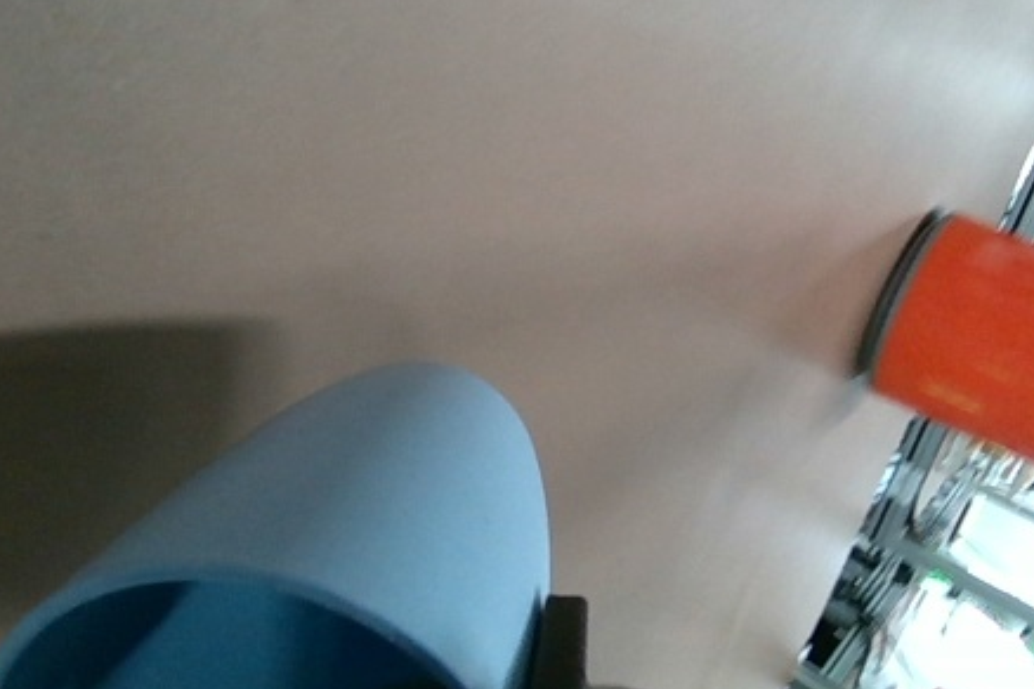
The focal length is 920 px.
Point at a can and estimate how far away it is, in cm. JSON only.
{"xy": [1016, 340], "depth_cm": 71.9}
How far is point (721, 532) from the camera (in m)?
0.663
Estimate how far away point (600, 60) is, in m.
0.286
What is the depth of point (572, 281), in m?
0.331
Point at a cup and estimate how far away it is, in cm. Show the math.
Pixel: (369, 517)
Opposite edges: (76, 576), (532, 641)
Size in the image = sqrt((532 - 76)**2 + (641 - 576)**2) = 461 px
Real size ~ 6.2 cm
Depth = focal length * real size / size in the image = 920 * 6.2 / 461 = 12.4 cm
